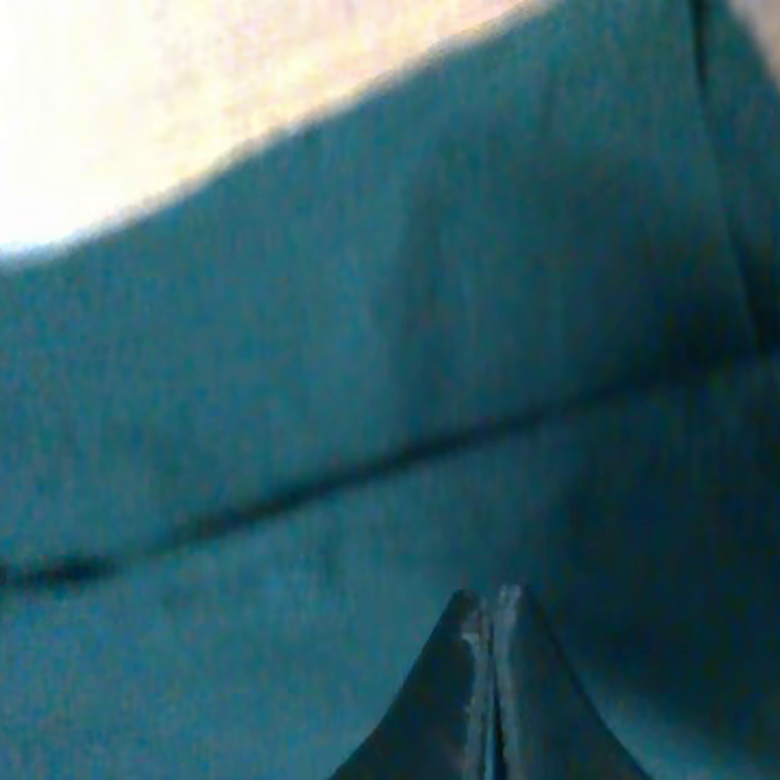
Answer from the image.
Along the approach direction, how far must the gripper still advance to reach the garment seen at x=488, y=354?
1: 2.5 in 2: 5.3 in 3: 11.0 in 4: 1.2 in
1

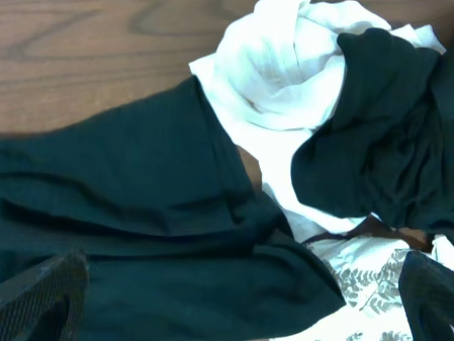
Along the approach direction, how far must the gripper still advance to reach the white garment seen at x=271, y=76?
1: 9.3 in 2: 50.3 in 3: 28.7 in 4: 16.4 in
1

